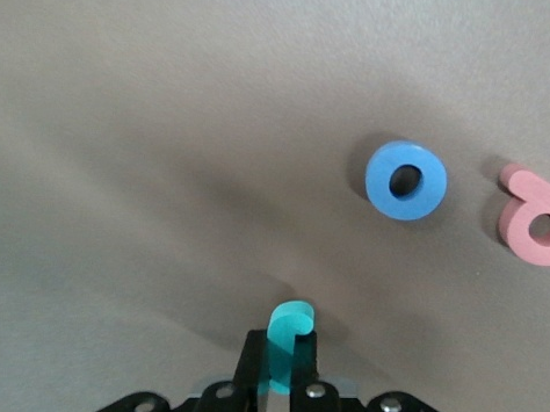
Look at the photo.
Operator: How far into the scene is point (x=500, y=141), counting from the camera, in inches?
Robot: Approximately 5.3 inches
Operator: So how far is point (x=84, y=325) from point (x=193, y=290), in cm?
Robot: Approximately 4.6 centimetres
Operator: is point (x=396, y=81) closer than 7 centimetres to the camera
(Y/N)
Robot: N
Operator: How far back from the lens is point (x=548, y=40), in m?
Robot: Approximately 0.123 metres
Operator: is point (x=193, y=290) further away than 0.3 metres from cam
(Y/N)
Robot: N
